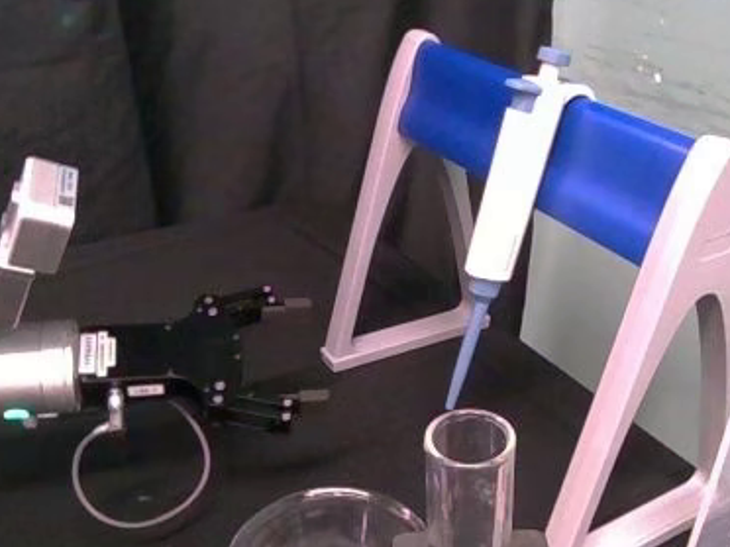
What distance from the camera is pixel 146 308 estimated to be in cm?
76.6

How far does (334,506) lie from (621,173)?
232mm

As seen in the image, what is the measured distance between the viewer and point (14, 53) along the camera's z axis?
2.525ft

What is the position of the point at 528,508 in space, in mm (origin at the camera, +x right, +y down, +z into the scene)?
(115, 166, 529)

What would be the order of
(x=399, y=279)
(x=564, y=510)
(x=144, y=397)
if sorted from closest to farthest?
(x=564, y=510), (x=144, y=397), (x=399, y=279)

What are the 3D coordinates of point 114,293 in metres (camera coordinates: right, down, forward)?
(-0.250, 0.021, 0.790)

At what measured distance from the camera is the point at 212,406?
47.3 centimetres

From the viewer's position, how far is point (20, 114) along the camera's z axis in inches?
31.40

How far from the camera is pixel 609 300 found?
101.2cm

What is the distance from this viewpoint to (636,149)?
15.97 inches

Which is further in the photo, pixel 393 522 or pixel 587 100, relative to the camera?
pixel 587 100

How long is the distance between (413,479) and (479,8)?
58.0 centimetres

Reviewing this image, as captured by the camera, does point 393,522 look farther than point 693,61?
No

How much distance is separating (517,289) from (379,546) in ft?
2.39

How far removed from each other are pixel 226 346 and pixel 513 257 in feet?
0.62

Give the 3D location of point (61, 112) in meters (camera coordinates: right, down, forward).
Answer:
(-0.307, -0.162, 0.811)

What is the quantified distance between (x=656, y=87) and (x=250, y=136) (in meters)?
0.47

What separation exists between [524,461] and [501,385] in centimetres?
9.6

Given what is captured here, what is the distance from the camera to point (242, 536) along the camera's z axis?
350 mm

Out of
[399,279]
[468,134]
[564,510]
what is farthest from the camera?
[399,279]

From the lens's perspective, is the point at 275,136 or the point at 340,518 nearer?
the point at 340,518

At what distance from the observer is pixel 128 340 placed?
1.602 ft

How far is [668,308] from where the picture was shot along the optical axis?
0.38 metres
